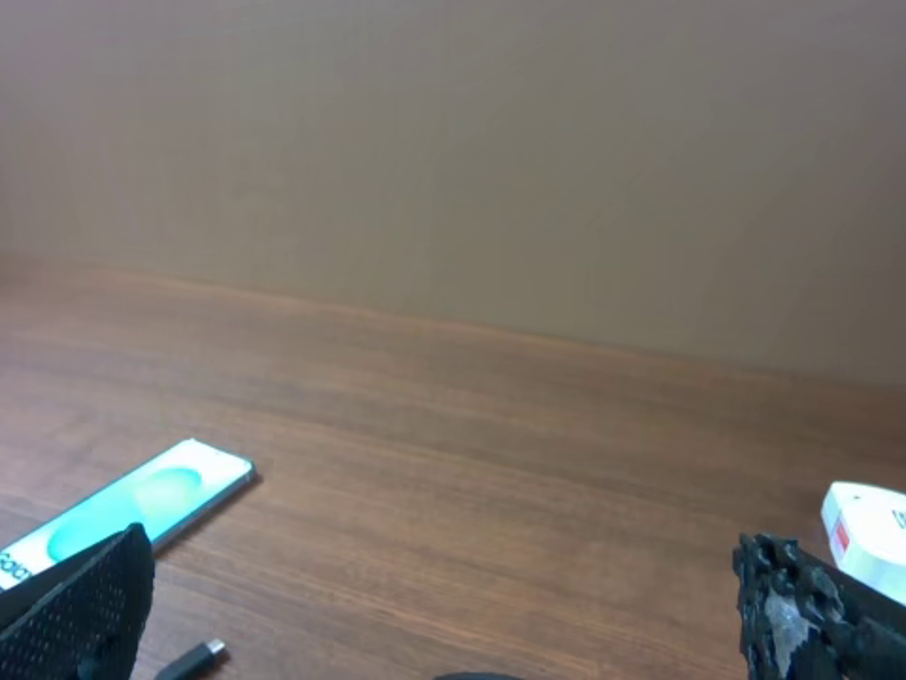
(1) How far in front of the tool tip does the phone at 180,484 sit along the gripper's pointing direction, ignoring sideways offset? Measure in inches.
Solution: 9.6 in
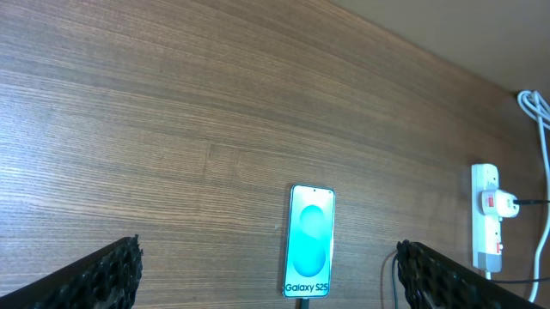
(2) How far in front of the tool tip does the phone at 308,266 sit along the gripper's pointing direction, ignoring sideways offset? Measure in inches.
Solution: 7.7 in
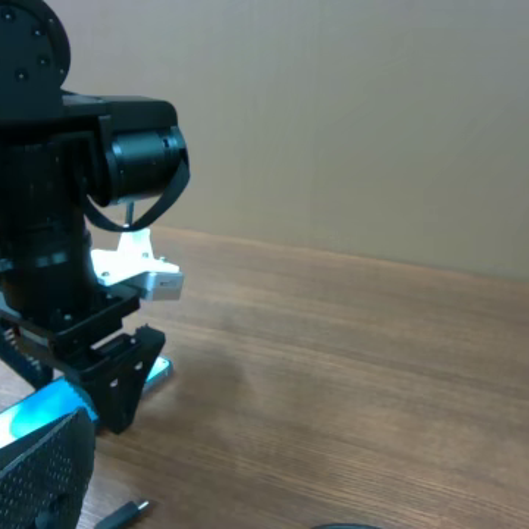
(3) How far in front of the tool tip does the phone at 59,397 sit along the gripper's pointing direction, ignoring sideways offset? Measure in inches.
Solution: 8.4 in
